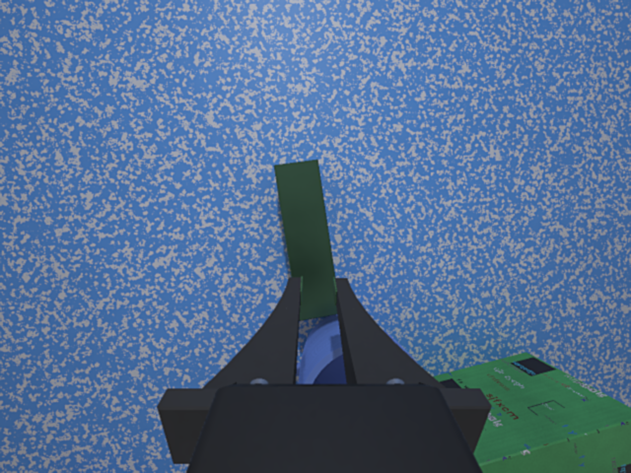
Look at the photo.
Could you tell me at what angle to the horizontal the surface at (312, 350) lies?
86 degrees

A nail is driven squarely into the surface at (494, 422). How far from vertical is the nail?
90 degrees

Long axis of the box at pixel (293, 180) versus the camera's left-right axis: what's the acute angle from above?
81 degrees

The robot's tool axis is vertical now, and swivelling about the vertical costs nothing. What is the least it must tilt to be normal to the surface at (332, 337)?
88 degrees

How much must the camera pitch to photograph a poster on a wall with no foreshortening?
85 degrees

